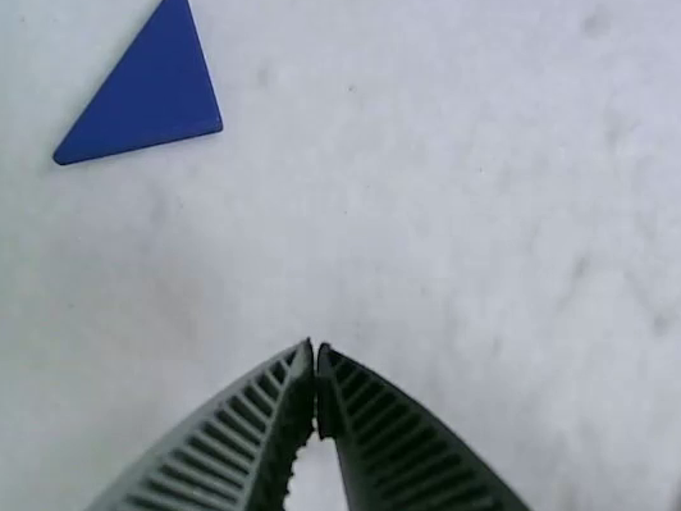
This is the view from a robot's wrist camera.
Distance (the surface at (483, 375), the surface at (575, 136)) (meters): 0.08
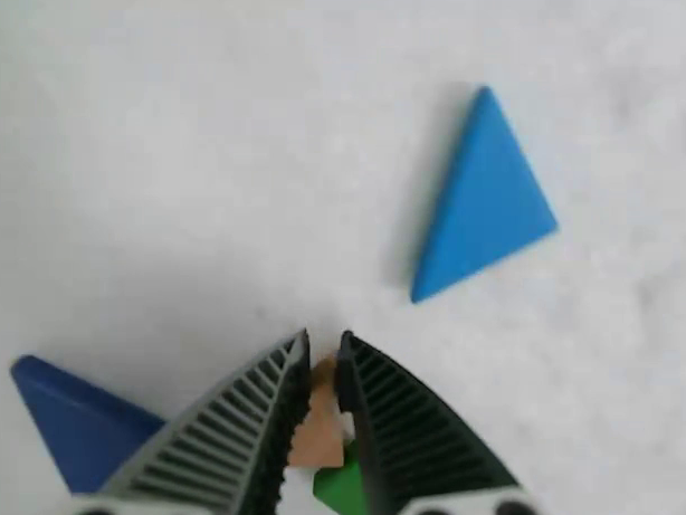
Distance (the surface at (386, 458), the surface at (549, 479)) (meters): 0.08
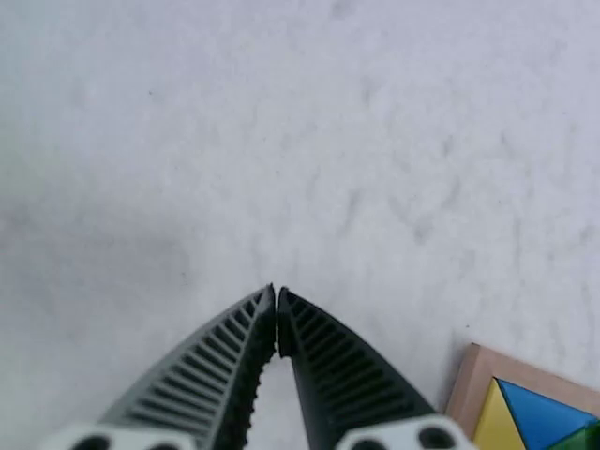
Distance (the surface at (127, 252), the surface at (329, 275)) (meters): 0.08
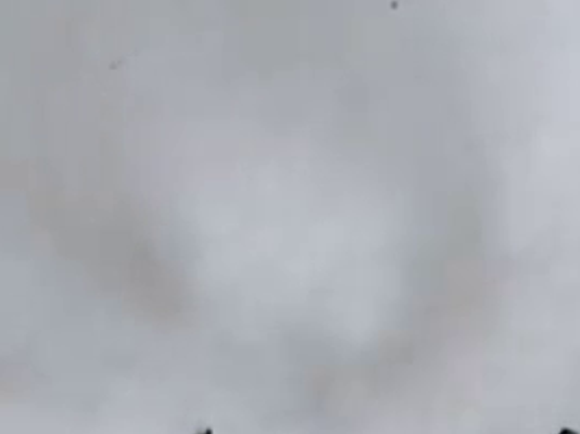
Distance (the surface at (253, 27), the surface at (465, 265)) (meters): 0.04
